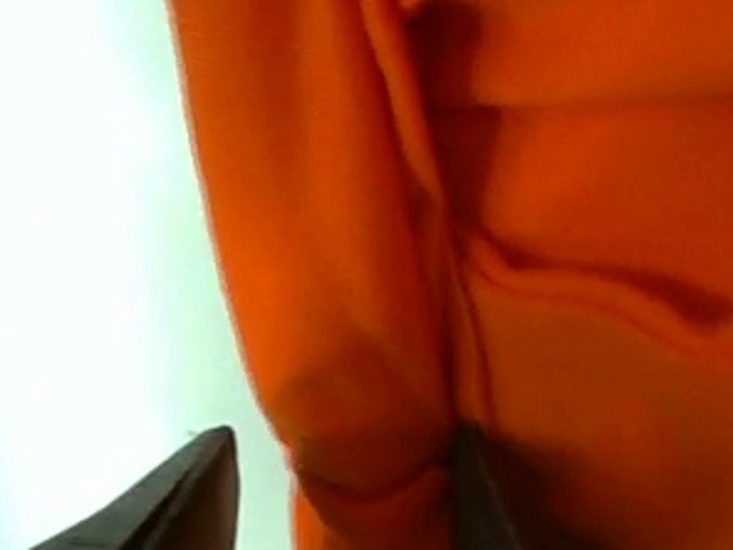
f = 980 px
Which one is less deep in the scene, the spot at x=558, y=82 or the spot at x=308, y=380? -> The spot at x=558, y=82.
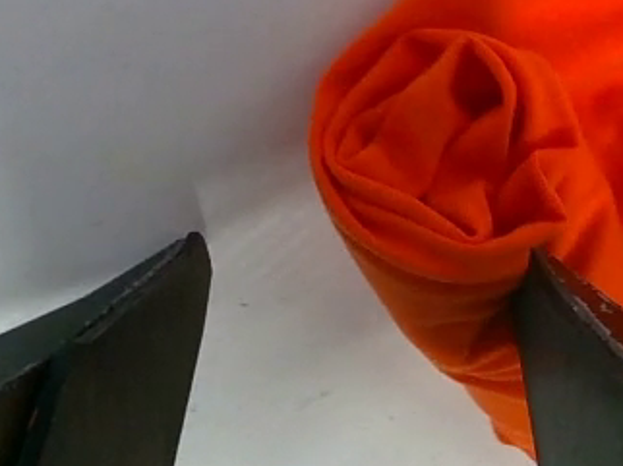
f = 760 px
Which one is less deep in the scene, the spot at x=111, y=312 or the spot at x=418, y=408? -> The spot at x=111, y=312.
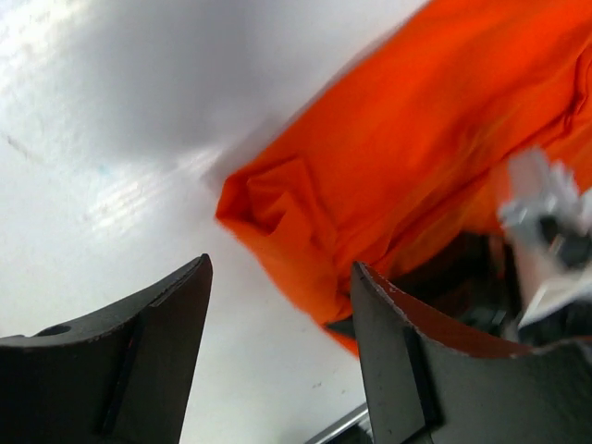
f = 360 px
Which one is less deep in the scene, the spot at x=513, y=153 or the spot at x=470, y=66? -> The spot at x=470, y=66.
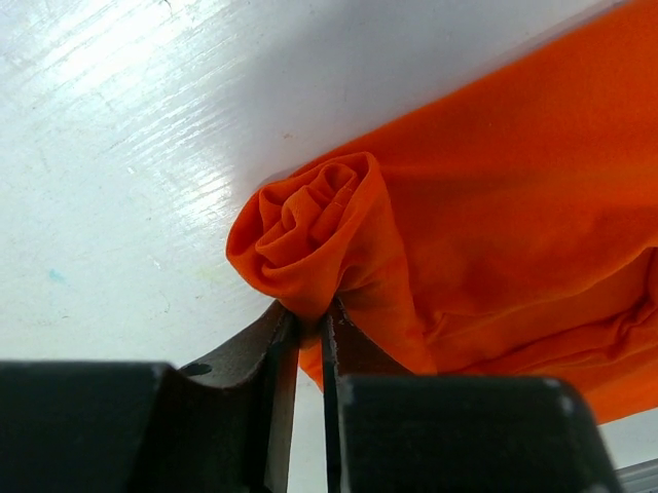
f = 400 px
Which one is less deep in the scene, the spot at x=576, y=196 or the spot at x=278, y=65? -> The spot at x=278, y=65.
